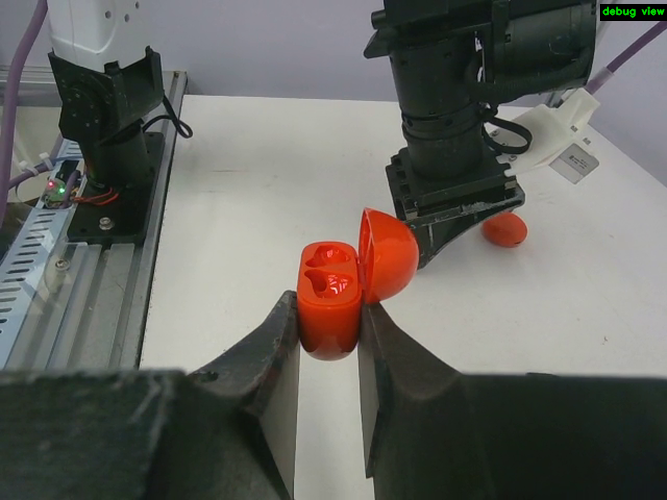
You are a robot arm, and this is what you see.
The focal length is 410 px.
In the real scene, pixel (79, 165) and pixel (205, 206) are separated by 16 centimetres, point to point.
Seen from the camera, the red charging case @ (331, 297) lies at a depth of 13 centimetres.
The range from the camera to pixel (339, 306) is 12 centimetres.
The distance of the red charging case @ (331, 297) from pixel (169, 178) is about 41 centimetres.
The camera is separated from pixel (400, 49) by 26 centimetres.
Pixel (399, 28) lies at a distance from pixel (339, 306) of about 20 centimetres.
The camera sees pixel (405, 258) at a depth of 12 centimetres.
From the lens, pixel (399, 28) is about 24 centimetres away.
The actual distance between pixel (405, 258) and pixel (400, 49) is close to 19 centimetres.
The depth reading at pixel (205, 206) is 44 centimetres.
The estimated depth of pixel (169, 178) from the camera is 47 centimetres.
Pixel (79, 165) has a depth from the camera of 46 centimetres.
